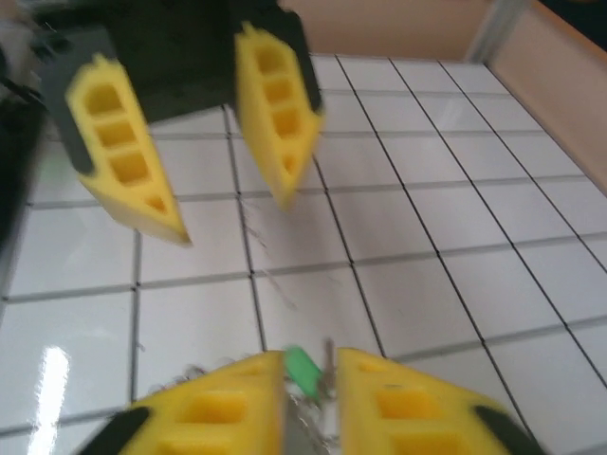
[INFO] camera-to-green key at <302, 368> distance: 30 centimetres
